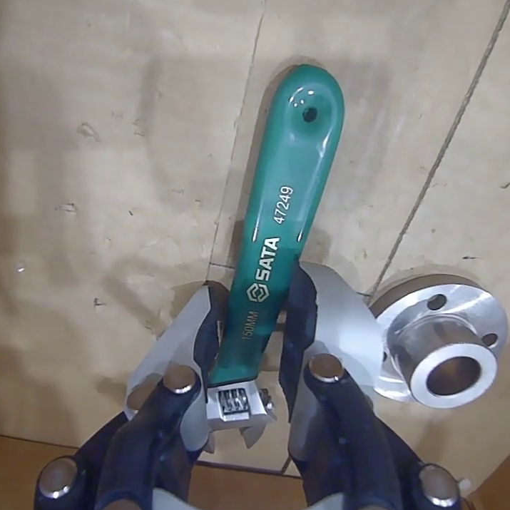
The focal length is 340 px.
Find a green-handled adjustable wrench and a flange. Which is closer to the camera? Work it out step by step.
Green-handled adjustable wrench: pixel (303, 125), depth ~ 9.0 cm
Flange: pixel (443, 327), depth ~ 11.7 cm
Comparison: 9.0 < 11.7
Closer: green-handled adjustable wrench
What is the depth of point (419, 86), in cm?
9.2
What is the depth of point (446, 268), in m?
0.12
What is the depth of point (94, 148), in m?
0.10
